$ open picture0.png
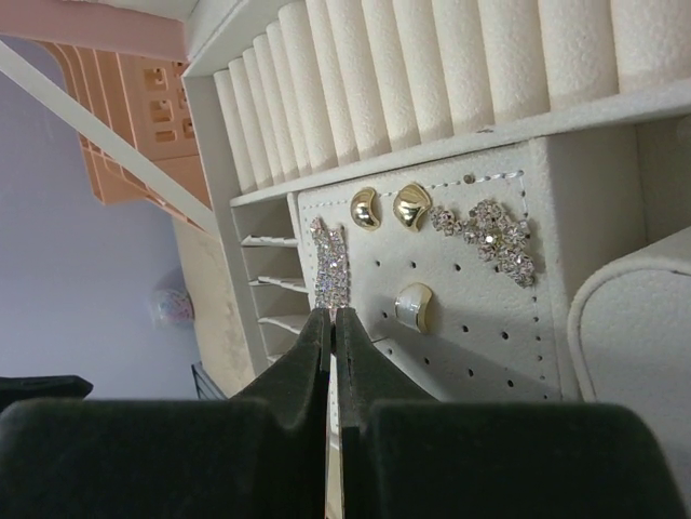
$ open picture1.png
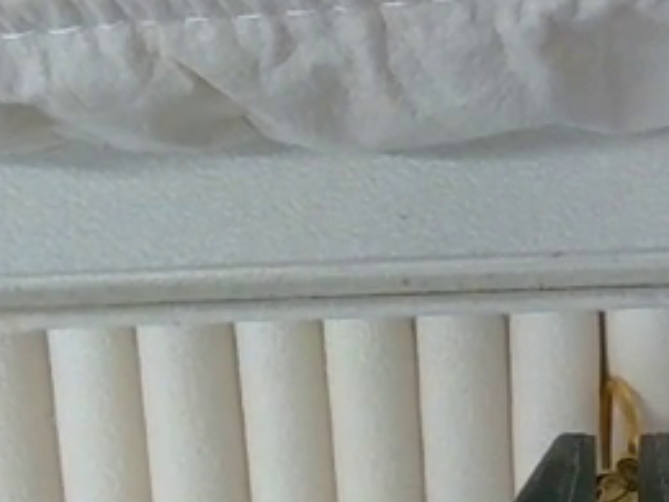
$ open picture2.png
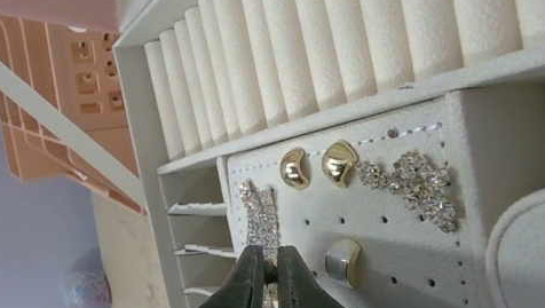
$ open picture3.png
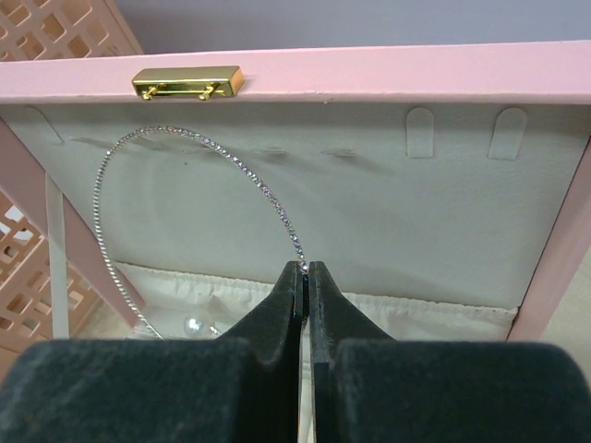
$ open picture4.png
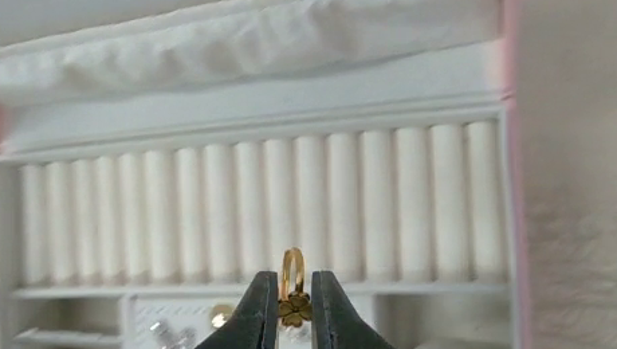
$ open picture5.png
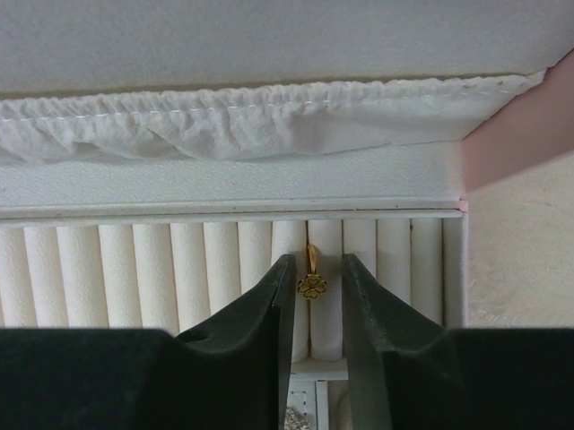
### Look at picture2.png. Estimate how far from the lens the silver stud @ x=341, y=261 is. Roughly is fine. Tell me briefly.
Maybe 14 cm.

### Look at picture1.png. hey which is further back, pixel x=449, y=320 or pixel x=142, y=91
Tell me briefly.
Probably pixel x=449, y=320.

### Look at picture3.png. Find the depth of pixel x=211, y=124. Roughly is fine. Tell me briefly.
Roughly 14 cm from the viewpoint.

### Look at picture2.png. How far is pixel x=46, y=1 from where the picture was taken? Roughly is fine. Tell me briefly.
It's roughly 23 cm from the lens.

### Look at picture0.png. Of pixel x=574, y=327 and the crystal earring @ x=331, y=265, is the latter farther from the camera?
Yep

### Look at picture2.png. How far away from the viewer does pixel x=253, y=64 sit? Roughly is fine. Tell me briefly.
Depth: 18 cm.

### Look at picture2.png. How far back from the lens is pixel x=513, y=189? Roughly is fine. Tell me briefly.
I'd estimate 11 cm.

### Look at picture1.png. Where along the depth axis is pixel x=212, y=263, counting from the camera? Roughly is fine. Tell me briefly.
Its depth is about 16 cm.

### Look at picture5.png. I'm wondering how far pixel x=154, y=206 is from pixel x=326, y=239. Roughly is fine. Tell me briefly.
They're about 6 cm apart.

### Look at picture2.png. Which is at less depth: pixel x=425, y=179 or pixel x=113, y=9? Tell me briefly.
I'd say pixel x=425, y=179.

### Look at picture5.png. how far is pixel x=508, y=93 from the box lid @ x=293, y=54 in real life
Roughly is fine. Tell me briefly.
approx 5 cm

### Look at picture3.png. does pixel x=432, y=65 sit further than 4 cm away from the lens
Yep

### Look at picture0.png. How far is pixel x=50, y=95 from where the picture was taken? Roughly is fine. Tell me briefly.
Maybe 19 cm.

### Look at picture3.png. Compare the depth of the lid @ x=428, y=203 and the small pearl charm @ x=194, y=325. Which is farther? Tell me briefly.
The small pearl charm is farther.

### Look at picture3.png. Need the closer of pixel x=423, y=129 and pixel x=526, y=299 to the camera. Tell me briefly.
Pixel x=423, y=129 is closer to the camera.

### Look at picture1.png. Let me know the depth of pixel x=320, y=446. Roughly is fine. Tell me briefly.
17 cm.

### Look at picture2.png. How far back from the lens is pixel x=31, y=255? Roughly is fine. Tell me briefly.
64 cm or so.

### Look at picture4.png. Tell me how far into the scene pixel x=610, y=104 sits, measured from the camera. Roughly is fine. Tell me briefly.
Somewhere near 27 cm.

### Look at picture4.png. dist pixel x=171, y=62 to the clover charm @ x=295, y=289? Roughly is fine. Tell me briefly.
approx 11 cm

